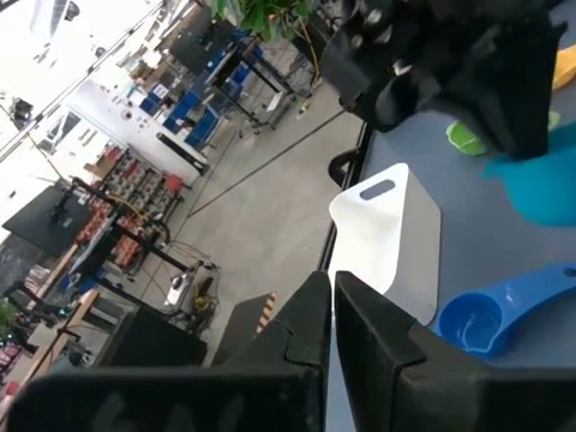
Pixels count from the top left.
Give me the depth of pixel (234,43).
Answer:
The depth is 473 cm.
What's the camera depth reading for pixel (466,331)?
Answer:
That's 36 cm.
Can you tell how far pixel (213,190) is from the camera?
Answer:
That's 579 cm.
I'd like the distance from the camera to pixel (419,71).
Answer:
Close to 22 cm.
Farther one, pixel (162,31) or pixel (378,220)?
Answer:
I'd go with pixel (162,31).
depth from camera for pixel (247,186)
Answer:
Approximately 466 cm.
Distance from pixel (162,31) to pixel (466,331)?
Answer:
Approximately 579 cm.
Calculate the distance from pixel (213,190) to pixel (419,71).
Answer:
It's about 570 cm.
